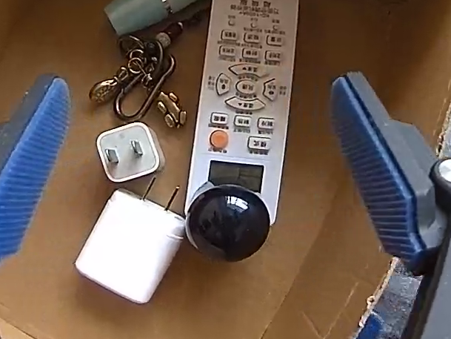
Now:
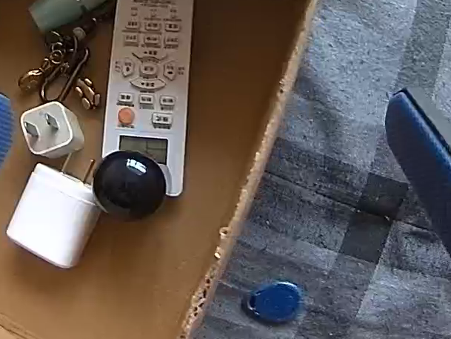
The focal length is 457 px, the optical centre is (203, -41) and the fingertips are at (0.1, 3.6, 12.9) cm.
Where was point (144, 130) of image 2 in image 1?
[239, 155]
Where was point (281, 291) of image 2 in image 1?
[369, 323]
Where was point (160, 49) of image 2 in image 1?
[260, 65]
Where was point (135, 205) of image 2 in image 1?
[232, 245]
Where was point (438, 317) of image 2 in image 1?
out of view
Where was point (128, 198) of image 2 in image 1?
[225, 237]
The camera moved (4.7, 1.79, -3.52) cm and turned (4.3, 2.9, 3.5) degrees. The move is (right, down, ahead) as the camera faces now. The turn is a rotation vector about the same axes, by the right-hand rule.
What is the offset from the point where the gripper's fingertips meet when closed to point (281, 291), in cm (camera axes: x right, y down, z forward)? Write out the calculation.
In image 1: (369, 323)
Lens distortion: too large to triangulate
Depth ≈ 20.6 cm
Right of the camera ≈ 4.4 cm
Down from the camera ≈ 18.8 cm
From the fingertips = (right, down, depth) - fingertips = (4.4, 18.8, 20.6) - (0.1, 3.6, 12.9) = (4.3, 15.2, 7.7) cm
Would closing now pinch that exact spot? no
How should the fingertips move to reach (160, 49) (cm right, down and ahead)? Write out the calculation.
In image 1: (260, 65)
Lens distortion: small
Without the rotation = (260, 65) rotated by (-4.3, -2.9, -3.5) degrees = (245, 98)
Parallax in x = 245 - 160 = 85 px
Pixels from centre = 245 - 203 = 42 px
Depth = (focal length * move right - pixels from centre * move ahead) / parallax = (457 * 4.7 - 42 * (-3.52)) / 85 = (2147.9 - (-147.84)) / 85 = 2295.74 / 85 = 27.0 cm
Right of the camera = (x - centre x) * depth / focal length = (160 - 203) * 27.0 / 457 = -2.5 cm
Down from the camera = (y - centre y) * depth / focal length = (49 - (-41)) * 27.0 / 457 = 5.3 cm
From the fingertips = (right, down, depth) - fingertips = (-2.5, 5.3, 27.0) - (0.1, 3.6, 12.9) = (-2.6, 1.7, 14.1) cm
Would closing now pinch that exact spot? no
